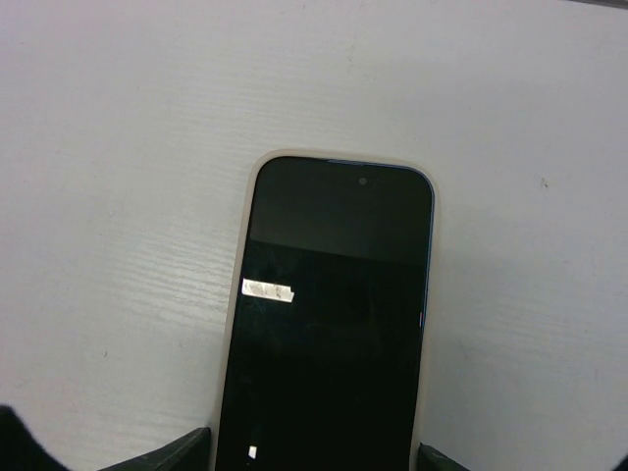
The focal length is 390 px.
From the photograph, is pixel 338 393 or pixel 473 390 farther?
pixel 473 390

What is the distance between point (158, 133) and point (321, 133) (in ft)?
0.186

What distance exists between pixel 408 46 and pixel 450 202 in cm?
5.6

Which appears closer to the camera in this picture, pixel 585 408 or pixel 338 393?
pixel 338 393

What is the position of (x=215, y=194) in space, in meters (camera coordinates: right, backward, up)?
(-0.034, -0.136, 0.014)

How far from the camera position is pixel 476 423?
0.462ft

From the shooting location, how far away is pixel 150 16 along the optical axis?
0.129 m

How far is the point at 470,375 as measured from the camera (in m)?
0.141

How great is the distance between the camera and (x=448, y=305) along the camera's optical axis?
0.141 m

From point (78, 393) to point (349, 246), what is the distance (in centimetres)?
11.5

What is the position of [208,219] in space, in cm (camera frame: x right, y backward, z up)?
(-3.7, -13.7, 0.5)

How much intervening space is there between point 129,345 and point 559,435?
16.2 cm

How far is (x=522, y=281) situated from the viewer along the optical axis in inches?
5.56

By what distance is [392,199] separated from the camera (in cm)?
12.8

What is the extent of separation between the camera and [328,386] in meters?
0.116

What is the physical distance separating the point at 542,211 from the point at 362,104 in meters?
0.076

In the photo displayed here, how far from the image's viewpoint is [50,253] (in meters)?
0.137

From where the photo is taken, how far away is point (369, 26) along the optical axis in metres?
0.131

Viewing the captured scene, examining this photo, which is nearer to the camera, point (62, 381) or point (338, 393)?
point (338, 393)

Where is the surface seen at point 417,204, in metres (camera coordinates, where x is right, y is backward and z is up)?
(0.035, -0.128, 0.010)

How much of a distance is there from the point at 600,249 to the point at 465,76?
81mm
